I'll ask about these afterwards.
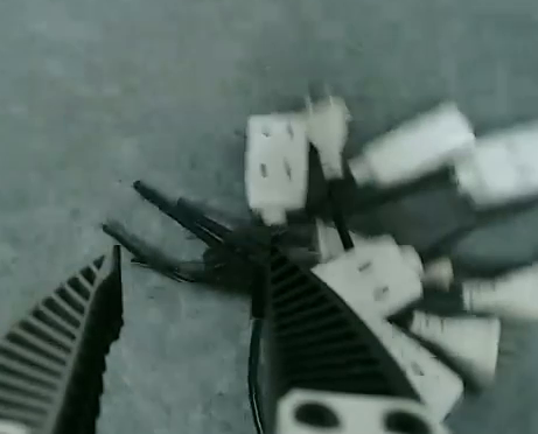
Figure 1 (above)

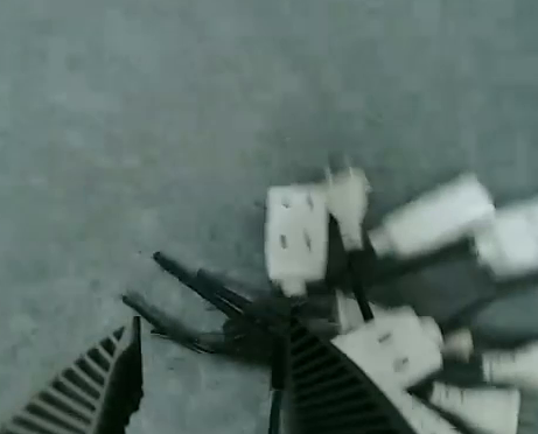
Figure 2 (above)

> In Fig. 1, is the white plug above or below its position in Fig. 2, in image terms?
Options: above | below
above
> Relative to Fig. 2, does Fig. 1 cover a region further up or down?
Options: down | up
down
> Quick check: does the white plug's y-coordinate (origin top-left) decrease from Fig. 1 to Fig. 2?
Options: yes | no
no
